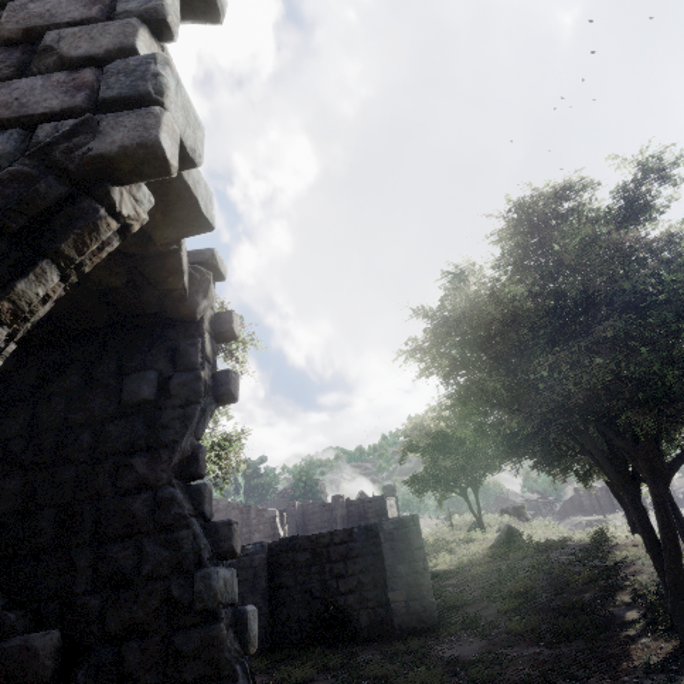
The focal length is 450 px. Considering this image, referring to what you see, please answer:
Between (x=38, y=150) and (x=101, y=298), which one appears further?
(x=101, y=298)

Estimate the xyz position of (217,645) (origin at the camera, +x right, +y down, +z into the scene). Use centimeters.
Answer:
(-105, 259, 405)

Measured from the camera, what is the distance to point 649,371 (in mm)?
7670

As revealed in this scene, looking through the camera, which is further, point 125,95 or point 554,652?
point 554,652

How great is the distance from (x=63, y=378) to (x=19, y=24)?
12.6 feet

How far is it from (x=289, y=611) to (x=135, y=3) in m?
15.4

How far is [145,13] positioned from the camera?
268cm

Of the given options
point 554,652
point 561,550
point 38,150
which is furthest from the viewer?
point 561,550

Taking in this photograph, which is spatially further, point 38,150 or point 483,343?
point 483,343

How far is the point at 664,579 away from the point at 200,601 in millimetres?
9320

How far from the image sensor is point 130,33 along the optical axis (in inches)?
101

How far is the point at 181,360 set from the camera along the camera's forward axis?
5389 millimetres

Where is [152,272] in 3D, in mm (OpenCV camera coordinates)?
(-1915, -715, 4771)

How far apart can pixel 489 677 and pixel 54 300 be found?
10.6m

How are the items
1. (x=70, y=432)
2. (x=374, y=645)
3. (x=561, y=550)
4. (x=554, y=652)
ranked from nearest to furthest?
(x=70, y=432) < (x=554, y=652) < (x=374, y=645) < (x=561, y=550)

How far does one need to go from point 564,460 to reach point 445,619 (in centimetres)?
631

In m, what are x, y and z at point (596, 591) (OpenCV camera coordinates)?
(7.01, 6.81, 12.09)

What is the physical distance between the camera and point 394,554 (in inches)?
558

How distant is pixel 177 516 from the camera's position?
4.60m

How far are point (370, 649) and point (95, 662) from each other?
10.5 meters

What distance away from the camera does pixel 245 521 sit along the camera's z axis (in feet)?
115

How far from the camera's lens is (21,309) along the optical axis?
6.99ft

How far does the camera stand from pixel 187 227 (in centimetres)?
415
